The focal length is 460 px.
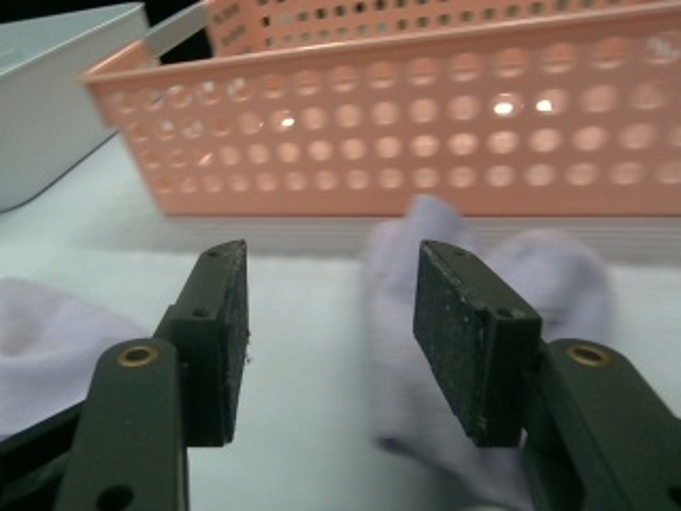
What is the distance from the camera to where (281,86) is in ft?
0.621

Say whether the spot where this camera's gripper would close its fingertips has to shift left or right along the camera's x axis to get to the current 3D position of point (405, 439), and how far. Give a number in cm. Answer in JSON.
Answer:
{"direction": "right", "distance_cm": 2.0}

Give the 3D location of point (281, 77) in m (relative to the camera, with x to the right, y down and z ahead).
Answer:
(-0.024, -0.072, 0.185)

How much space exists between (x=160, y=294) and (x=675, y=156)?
0.693 feet

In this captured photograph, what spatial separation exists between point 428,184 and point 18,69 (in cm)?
26.8

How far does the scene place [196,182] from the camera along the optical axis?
0.758 ft

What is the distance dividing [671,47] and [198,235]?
8.01 inches

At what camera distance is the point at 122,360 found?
0.215 ft

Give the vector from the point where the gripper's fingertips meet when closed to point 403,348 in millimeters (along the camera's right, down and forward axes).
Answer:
(22, 24, 42)

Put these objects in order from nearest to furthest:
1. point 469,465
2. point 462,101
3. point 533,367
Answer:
point 533,367 < point 469,465 < point 462,101

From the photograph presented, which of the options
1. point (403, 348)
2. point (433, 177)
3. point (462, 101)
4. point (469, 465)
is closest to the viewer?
point (469, 465)

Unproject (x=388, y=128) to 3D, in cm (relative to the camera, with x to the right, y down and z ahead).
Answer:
(1.9, -5.2, 19.3)

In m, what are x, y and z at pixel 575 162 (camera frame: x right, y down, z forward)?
(0.090, -0.036, 0.188)

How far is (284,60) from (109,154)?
0.227 meters

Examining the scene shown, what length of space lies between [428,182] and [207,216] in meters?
0.120

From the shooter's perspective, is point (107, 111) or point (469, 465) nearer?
point (469, 465)

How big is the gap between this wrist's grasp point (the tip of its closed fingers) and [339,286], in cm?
7.9

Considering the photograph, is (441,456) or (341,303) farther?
(341,303)

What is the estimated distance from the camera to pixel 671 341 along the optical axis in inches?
5.98

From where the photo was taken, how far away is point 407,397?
138 mm

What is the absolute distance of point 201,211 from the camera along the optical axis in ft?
0.805

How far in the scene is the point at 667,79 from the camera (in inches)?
6.41

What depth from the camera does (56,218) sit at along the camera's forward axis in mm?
276

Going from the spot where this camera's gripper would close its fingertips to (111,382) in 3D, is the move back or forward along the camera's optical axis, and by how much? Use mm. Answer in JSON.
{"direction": "back", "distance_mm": 51}

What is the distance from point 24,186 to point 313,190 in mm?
213

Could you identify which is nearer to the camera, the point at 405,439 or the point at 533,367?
the point at 533,367

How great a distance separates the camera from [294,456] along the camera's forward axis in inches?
5.39
